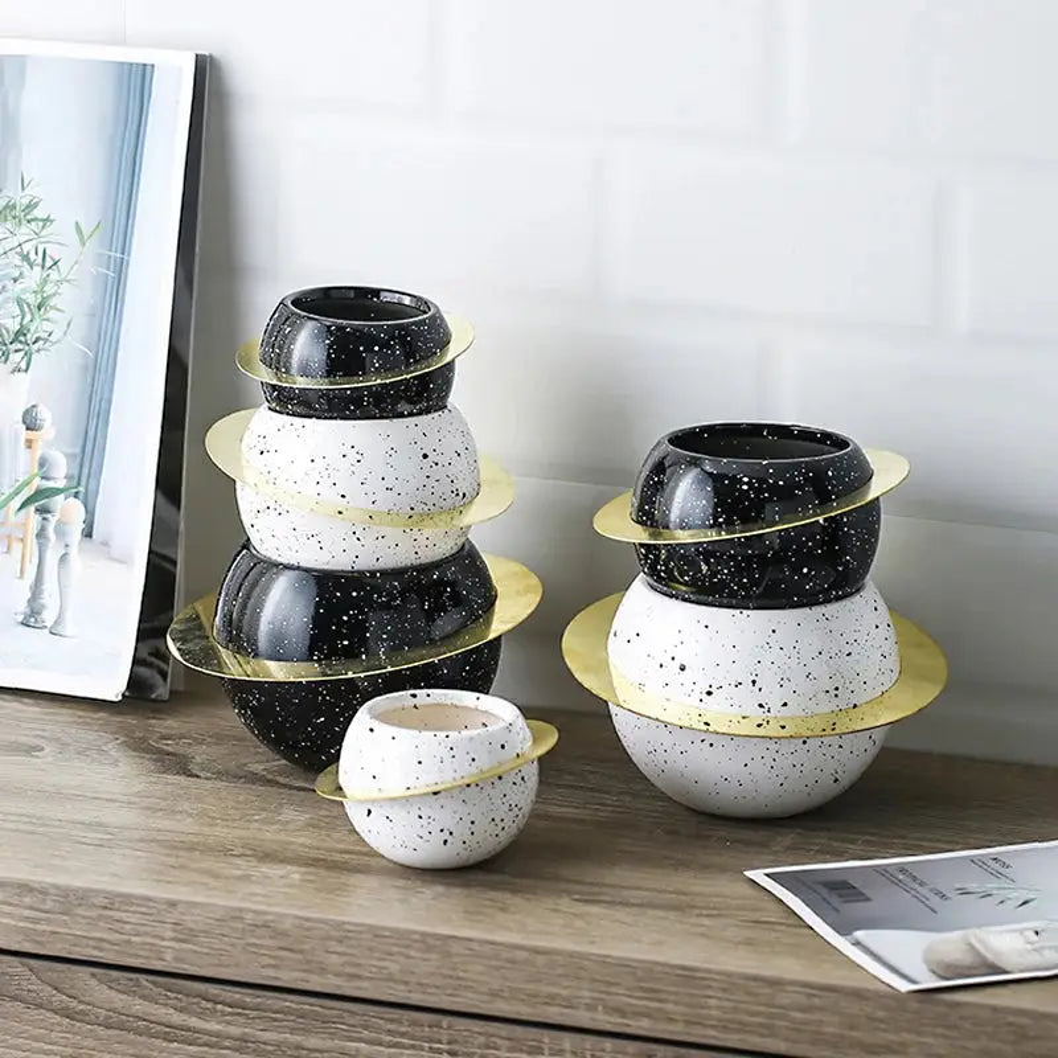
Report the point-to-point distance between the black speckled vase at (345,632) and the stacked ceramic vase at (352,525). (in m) 0.05
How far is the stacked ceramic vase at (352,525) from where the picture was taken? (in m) 1.24
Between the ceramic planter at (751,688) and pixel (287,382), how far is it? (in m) 0.25
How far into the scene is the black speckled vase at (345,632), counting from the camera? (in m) 1.24
